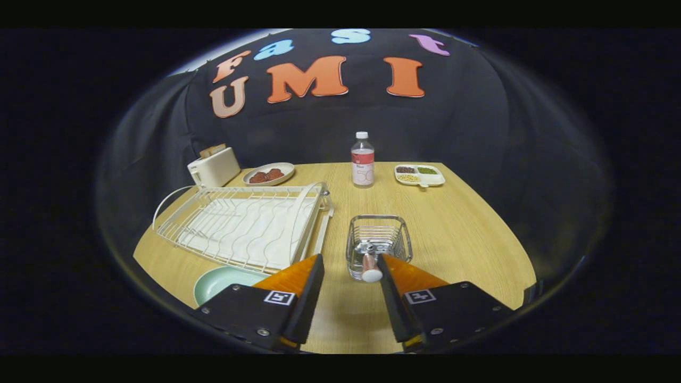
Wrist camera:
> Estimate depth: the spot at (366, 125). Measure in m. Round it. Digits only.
0.55
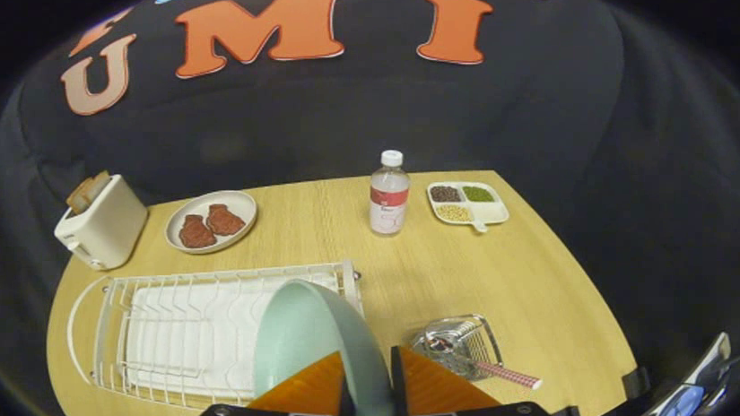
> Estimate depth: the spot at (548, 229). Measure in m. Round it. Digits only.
0.51
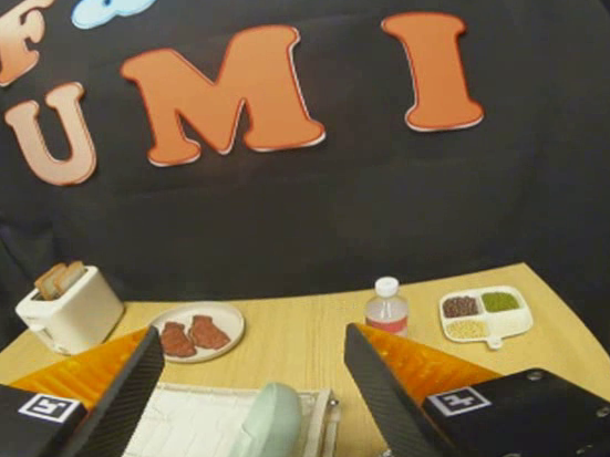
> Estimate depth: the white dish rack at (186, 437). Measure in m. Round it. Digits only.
0.35
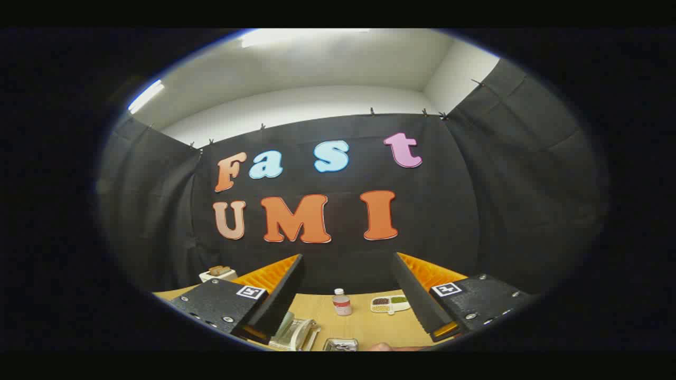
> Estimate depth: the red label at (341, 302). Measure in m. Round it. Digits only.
0.46
